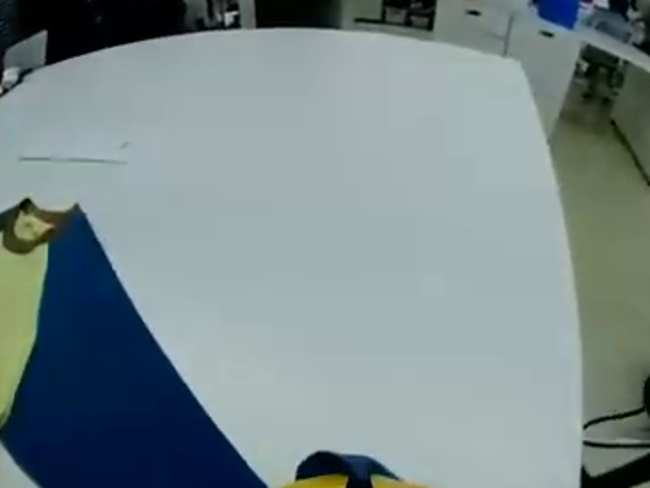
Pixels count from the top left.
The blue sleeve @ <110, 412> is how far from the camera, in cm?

18.3 cm

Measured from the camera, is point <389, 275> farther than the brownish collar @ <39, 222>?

nope

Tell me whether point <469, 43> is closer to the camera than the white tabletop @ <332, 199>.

nope

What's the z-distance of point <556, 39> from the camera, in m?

1.540 m

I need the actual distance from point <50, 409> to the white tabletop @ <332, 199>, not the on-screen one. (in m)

0.266 m

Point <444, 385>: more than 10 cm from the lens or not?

yep

